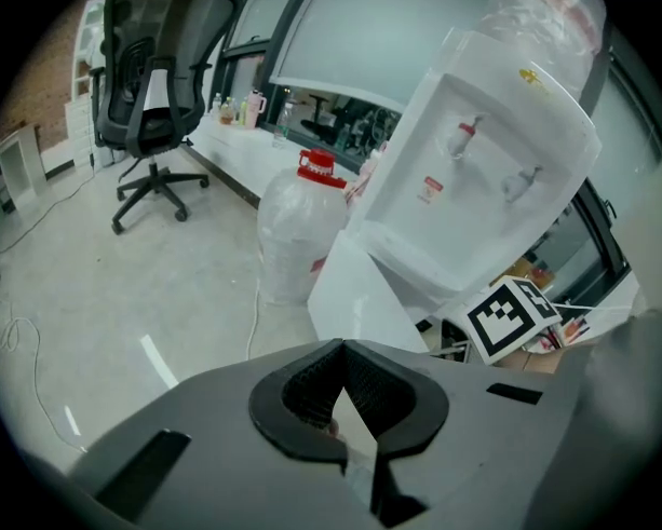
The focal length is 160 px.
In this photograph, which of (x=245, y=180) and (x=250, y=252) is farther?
(x=245, y=180)

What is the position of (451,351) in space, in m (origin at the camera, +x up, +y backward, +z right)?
(-0.101, -0.149, 0.138)

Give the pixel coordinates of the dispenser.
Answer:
[481, 164]

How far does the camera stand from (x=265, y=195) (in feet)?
1.294

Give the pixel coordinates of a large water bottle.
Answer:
(296,227)

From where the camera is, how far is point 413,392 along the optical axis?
48 mm

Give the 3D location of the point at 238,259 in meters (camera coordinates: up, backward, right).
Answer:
(0.022, -0.665, -0.406)

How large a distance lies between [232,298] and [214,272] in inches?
5.74

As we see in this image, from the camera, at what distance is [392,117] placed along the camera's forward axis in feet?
2.094

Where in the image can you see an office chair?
[150, 92]

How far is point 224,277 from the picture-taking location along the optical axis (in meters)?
0.589

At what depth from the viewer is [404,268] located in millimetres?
286

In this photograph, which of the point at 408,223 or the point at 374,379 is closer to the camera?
the point at 374,379

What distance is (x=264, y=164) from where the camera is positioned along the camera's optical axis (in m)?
0.746

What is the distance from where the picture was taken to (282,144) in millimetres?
694

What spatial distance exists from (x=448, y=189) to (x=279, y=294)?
564 millimetres

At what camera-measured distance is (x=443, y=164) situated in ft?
0.672

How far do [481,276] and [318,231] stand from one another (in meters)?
0.366

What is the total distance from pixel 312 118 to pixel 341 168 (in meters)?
0.547

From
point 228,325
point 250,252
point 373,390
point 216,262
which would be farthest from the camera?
point 250,252
